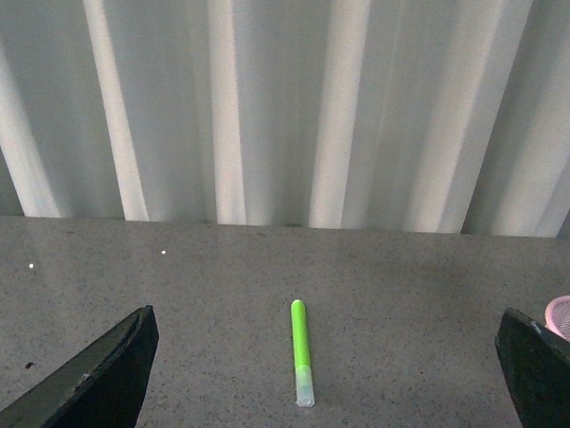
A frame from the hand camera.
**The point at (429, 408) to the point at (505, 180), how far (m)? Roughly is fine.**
about 0.42 m

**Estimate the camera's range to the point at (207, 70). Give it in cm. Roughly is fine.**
about 57 cm

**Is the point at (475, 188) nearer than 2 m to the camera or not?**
yes

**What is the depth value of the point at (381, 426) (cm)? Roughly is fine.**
about 37 cm

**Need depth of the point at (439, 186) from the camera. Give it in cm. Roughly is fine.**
about 64 cm

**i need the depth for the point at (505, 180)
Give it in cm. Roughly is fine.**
about 67 cm

